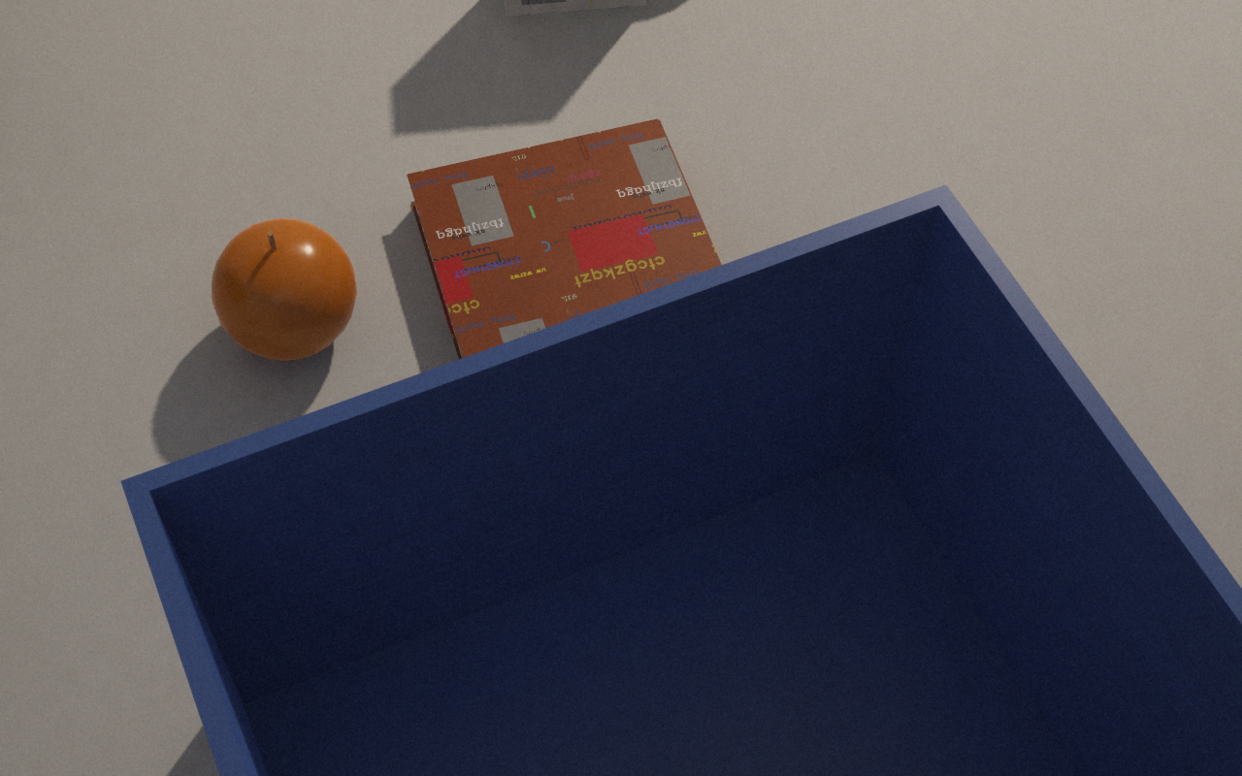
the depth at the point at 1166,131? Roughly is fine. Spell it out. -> eight hundred forty-seven millimetres
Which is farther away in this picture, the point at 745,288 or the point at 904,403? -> the point at 904,403
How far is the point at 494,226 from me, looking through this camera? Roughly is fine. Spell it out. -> seven hundred eighty-two millimetres
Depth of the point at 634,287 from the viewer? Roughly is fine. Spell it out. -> seven hundred sixty-three millimetres
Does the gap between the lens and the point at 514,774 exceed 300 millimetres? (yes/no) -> yes
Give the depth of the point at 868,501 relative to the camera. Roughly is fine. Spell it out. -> seven hundred twenty-three millimetres
